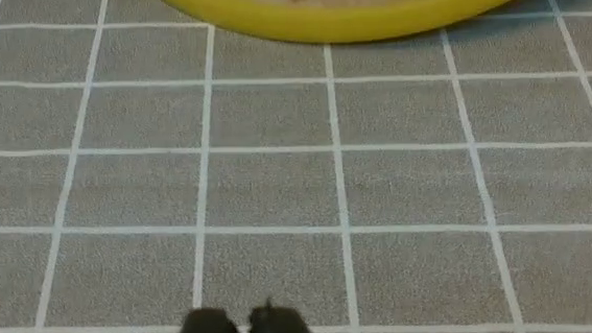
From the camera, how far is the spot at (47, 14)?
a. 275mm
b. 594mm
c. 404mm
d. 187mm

c. 404mm

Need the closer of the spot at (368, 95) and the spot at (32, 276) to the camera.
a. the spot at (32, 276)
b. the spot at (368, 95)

a. the spot at (32, 276)

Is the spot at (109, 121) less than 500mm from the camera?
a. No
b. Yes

b. Yes

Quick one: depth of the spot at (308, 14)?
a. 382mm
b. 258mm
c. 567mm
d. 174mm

a. 382mm

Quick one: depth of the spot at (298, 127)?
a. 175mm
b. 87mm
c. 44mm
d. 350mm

d. 350mm

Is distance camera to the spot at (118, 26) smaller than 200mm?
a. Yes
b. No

b. No

